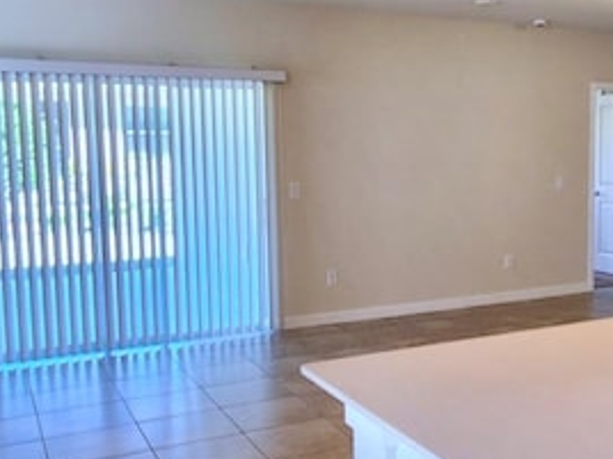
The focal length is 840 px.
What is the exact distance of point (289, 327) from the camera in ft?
20.1

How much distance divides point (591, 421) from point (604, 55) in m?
5.97

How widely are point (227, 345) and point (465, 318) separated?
1.79m

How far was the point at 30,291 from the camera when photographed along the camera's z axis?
213 inches

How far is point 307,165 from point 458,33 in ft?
5.29

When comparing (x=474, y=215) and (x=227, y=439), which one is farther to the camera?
(x=474, y=215)

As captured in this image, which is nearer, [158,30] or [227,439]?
[227,439]

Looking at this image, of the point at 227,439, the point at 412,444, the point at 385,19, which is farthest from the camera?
the point at 385,19

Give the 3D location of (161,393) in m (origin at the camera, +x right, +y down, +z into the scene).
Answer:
(-0.76, 0.89, 4.76)

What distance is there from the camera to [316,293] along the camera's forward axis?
20.5 ft

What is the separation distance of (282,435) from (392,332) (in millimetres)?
2080

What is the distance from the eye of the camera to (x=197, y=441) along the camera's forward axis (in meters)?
3.99

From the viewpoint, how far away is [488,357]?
2.15 meters

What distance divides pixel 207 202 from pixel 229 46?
3.43 feet

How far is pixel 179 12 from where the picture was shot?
18.5 ft

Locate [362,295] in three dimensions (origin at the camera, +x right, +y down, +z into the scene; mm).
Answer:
(433, 505, 6410)

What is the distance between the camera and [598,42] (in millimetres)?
6894

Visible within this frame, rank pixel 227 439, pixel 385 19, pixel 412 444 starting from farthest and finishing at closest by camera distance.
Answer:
pixel 385 19 → pixel 227 439 → pixel 412 444

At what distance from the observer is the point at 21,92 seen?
17.2 feet

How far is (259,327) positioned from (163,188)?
1.19 m

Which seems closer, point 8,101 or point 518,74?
point 8,101

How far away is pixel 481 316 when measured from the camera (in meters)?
6.35

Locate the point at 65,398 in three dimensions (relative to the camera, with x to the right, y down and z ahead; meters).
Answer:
(-1.24, 0.90, 4.77)
